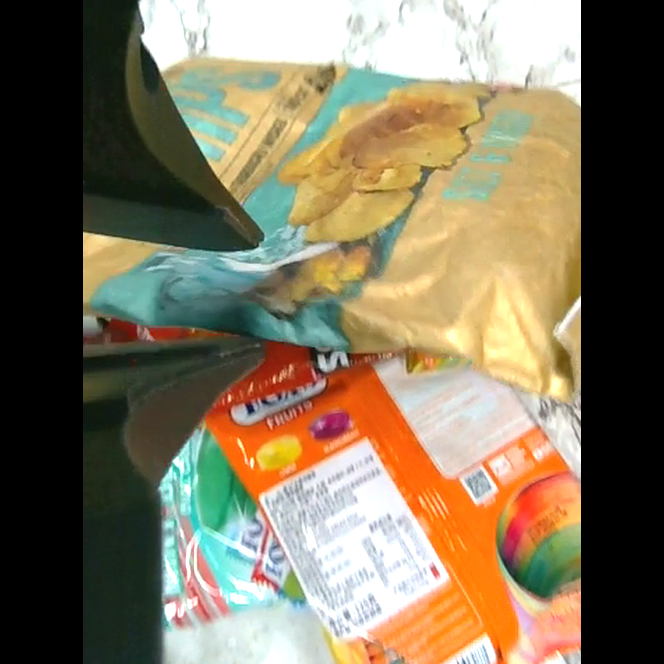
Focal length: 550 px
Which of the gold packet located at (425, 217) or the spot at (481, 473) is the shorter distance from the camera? the gold packet located at (425, 217)
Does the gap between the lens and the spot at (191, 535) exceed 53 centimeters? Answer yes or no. no
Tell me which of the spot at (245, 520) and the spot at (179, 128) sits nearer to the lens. the spot at (179, 128)
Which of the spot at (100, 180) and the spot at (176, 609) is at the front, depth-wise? the spot at (100, 180)
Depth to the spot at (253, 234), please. approximately 13.1 centimeters
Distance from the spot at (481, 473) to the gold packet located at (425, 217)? approximately 10.8 centimeters
